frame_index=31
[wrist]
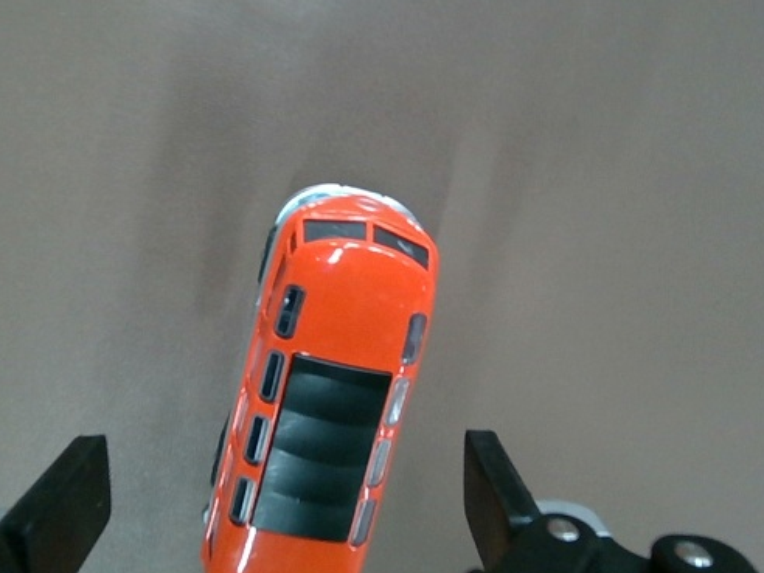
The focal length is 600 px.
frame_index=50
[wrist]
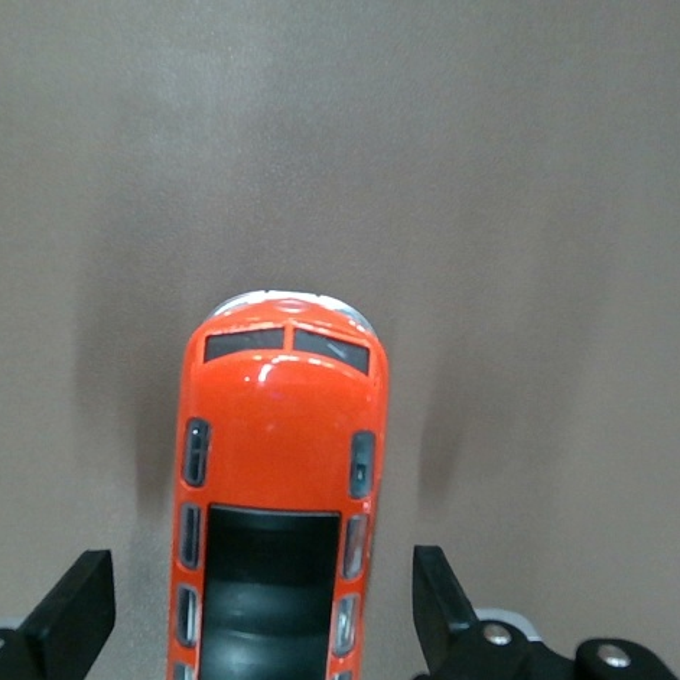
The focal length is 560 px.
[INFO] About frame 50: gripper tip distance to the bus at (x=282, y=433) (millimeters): 69
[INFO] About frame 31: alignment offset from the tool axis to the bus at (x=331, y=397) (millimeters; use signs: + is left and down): (-11, -15)
